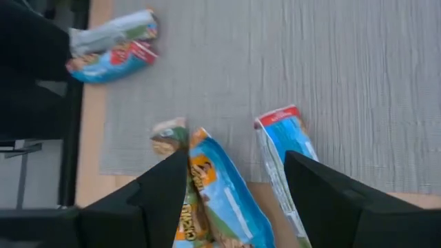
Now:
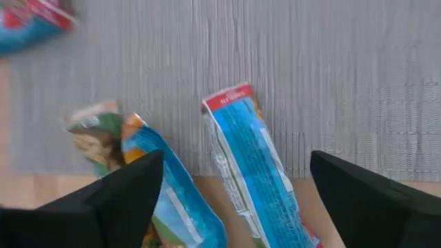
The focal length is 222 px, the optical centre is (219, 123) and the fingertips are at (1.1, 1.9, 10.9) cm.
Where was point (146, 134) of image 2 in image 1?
[209, 144]
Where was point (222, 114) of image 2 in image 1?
[272, 128]
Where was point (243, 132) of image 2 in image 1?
[290, 143]
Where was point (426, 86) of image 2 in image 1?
out of view
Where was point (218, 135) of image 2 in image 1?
[269, 146]
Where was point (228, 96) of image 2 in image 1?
[277, 115]
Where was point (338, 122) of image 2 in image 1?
[375, 138]
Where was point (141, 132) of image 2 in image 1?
[205, 142]
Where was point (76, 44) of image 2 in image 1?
[158, 74]
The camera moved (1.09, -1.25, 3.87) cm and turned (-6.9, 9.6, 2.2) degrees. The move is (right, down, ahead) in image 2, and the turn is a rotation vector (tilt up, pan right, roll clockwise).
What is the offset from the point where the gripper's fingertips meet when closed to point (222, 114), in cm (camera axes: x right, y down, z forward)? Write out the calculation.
Same point in image 1: (272, 128)
Lens distortion: small
Corrected for the turn = (272, 128) rotated by (6.9, -9.6, -2.2) degrees = (234, 100)
Shift in y = 100 - 114 = -14 px
Pixels from centre = 100 - 123 = -23 px
Depth = (focal length × move down - pixels from centre × move ahead) / shift = (222 × (-1.25) - (-23) × 3.87) / (-14) = (-277.5 - (-89.01)) / (-14) = -188.49 / (-14) = 13.5 cm
Right of the camera = (x - centre x) × depth / focal length = (222 - 219) × 13.5 / 222 = 0.2 cm
Down from the camera = (y - centre y) × depth / focal length = (114 - 123) × 13.5 / 222 = -0.5 cm
Offset = (right, down, depth) - fingertips = (0.2, -0.5, 13.5) - (1.1, 1.9, 10.9) = (-0.9, -2.4, 2.6) cm
Would closing now pinch that exact spot? no
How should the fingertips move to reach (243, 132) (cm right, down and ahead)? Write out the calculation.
Same point in image 1: (290, 143)
Lens distortion: small
Corrected for the turn = (290, 143) rotated by (6.9, -9.6, -2.2) degrees = (251, 114)
Shift in y = 114 - 132 = -18 px
Pixels from centre = 114 - 123 = -9 px
Depth = (focal length × move down - pixels from centre × move ahead) / shift = (222 × (-1.25) - (-9) × 3.87) / (-18) = (-277.5 - (-34.83)) / (-18) = -242.67 / (-18) = 13.5 cm
Right of the camera = (x - centre x) × depth / focal length = (243 - 219) × 13.5 / 222 = 1.5 cm
Down from the camera = (y - centre y) × depth / focal length = (132 - 123) × 13.5 / 222 = 0.5 cm
Offset = (right, down, depth) - fingertips = (1.5, 0.5, 13.5) - (1.1, 1.9, 10.9) = (0.4, -1.4, 2.6) cm
Would closing now pinch that exact spot? no
